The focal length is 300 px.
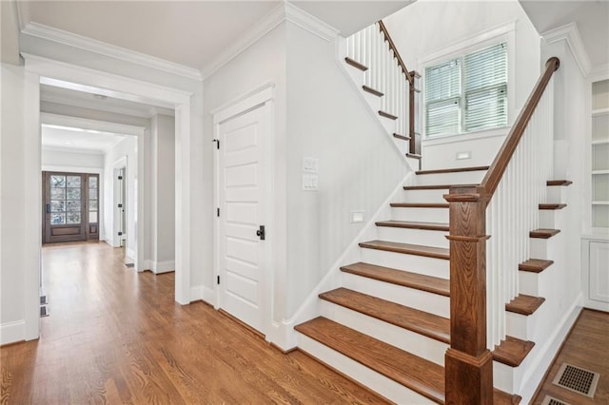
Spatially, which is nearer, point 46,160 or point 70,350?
point 70,350

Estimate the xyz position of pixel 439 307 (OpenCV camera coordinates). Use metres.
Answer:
(0.94, 0.73, 2.09)

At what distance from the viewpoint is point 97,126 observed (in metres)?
4.65

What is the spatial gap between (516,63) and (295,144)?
3.62 m

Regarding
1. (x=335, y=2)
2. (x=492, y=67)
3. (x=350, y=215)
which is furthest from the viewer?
(x=492, y=67)

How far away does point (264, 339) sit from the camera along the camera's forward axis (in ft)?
8.57

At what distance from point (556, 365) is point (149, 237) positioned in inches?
214

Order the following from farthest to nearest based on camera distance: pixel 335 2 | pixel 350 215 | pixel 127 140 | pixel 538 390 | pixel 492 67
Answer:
1. pixel 127 140
2. pixel 492 67
3. pixel 350 215
4. pixel 335 2
5. pixel 538 390

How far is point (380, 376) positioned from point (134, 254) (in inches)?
216

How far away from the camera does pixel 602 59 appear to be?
123 inches

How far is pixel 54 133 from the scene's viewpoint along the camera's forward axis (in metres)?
6.72

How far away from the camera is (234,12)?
246cm

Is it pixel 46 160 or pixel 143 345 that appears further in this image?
pixel 46 160

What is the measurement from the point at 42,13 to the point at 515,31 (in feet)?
17.3

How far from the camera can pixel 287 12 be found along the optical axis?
93.7 inches

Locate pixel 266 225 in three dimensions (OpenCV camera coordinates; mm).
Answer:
(-327, 203, 2613)

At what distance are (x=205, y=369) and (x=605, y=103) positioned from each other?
4785mm

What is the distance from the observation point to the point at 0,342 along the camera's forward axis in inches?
97.9

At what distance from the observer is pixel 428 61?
4.97 m

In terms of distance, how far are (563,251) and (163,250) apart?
5.18m

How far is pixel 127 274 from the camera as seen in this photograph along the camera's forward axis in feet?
16.2

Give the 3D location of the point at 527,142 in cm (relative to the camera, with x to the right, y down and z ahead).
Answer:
(152, -41, 204)
